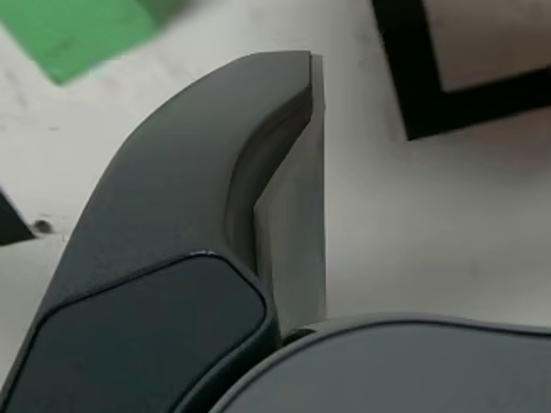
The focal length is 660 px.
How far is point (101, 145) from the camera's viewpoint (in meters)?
0.268

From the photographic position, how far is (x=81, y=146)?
0.269 m

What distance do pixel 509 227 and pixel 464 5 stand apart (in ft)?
0.362

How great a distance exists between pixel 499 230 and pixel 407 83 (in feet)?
0.293

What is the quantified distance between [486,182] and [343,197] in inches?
2.39

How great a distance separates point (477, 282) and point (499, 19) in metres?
0.134

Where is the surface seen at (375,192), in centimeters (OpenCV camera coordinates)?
(4.3, -0.6, 28.0)

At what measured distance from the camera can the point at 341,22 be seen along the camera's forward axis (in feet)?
0.758

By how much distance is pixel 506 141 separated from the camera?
0.858ft

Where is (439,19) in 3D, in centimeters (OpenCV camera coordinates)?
(5.9, -6.7, 22.9)

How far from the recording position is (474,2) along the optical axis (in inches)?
8.84

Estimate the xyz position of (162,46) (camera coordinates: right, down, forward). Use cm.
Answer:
(-4.2, -5.9, 23.9)

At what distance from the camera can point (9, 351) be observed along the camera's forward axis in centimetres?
35.2

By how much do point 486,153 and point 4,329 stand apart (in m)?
0.250

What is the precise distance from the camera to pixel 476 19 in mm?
228

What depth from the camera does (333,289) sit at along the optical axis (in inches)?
12.52

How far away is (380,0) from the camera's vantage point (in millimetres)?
225
